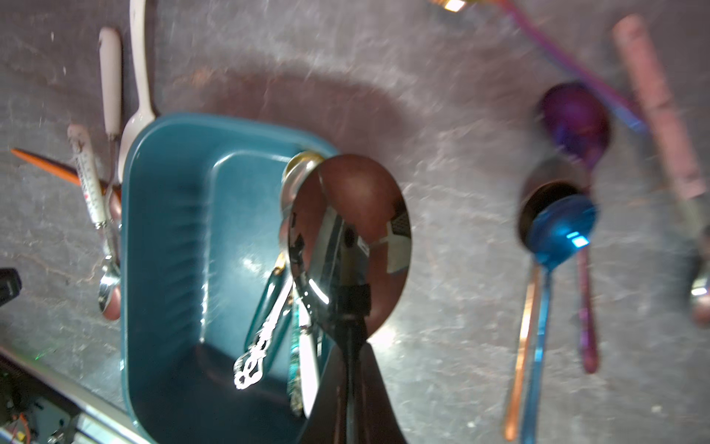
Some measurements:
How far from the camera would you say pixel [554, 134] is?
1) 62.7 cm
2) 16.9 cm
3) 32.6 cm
2)
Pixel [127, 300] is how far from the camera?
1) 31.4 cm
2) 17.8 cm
2)
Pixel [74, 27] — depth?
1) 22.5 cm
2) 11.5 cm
1)
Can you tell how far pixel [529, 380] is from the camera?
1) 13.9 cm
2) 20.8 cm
2)
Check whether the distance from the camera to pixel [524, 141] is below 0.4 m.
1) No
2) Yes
2)
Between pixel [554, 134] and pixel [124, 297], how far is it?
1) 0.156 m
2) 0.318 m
2)
